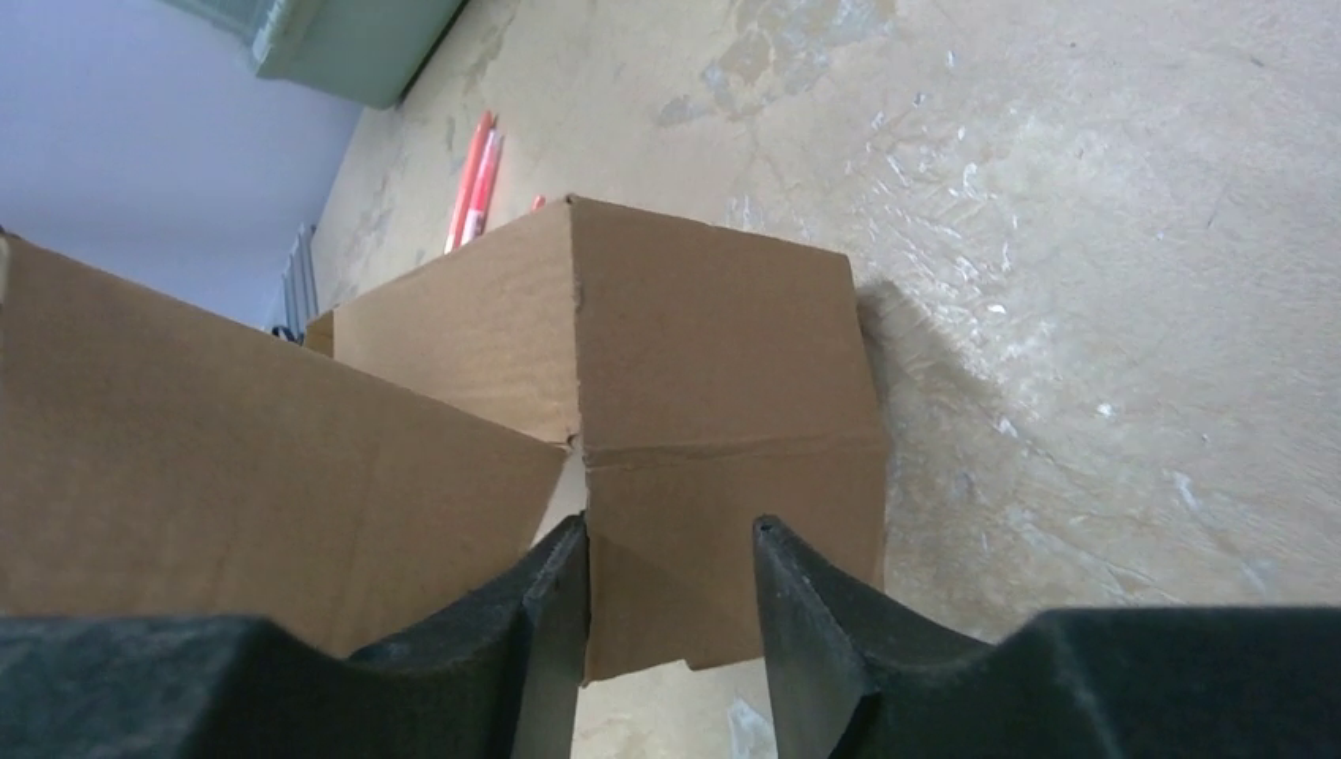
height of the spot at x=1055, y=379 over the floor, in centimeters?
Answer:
0.0 cm
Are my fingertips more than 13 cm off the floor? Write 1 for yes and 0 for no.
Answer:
0
